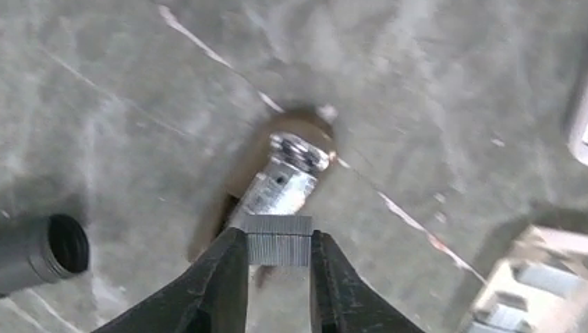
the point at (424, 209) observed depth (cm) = 22.3
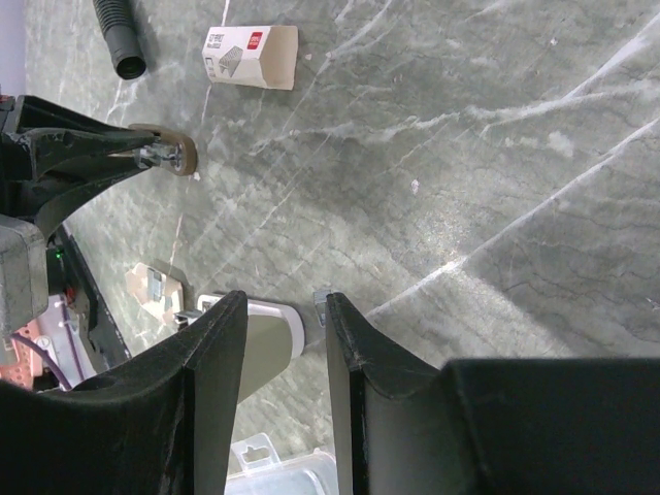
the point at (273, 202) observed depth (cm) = 24.7
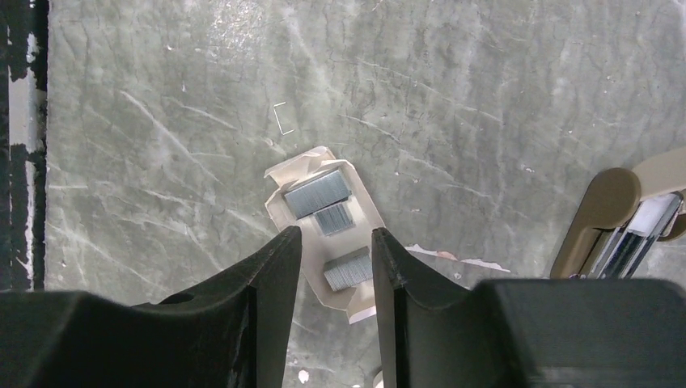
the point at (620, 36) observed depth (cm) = 14.1
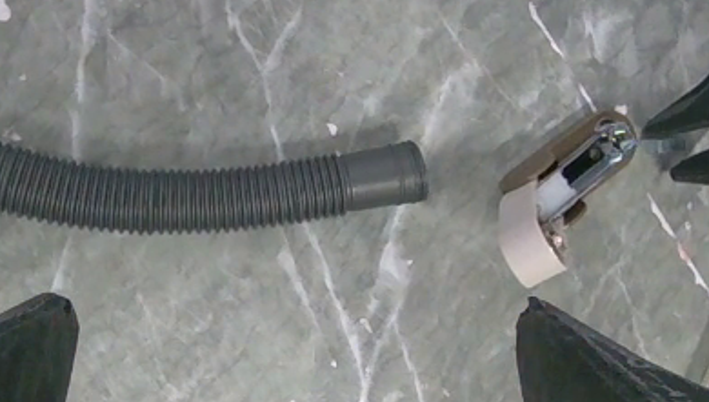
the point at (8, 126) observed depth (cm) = 29.1
